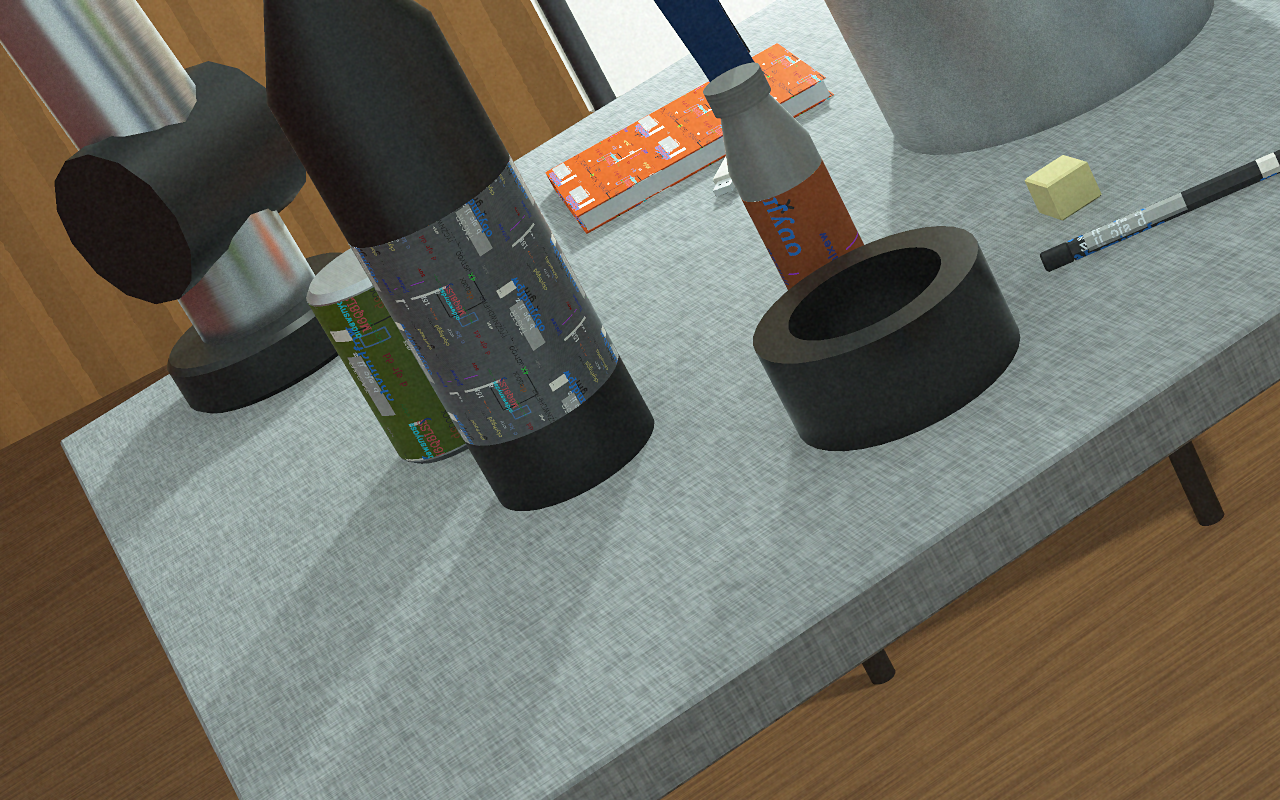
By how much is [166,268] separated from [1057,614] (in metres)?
1.30

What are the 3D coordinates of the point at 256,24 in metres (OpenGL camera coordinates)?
(-0.714, 0.699, -4.639)

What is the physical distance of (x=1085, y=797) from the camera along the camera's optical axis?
2289mm

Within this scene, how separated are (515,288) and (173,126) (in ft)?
1.44

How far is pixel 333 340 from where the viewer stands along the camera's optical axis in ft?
4.32

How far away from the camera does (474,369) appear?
1185 millimetres

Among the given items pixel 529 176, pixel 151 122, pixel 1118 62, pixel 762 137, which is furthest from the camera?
pixel 529 176

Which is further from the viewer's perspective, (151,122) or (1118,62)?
(151,122)

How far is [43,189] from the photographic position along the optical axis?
472.1 centimetres

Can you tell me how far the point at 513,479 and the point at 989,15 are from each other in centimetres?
35.5

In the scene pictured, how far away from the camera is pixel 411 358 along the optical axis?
4.280 feet

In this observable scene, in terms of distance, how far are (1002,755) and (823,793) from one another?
19.6 cm

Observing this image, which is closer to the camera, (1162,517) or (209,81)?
(209,81)

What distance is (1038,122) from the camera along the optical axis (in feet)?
4.37

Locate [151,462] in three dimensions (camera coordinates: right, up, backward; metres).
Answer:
(-0.306, -0.039, -1.563)

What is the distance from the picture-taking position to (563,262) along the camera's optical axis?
3.944 feet

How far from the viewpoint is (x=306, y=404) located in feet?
4.98
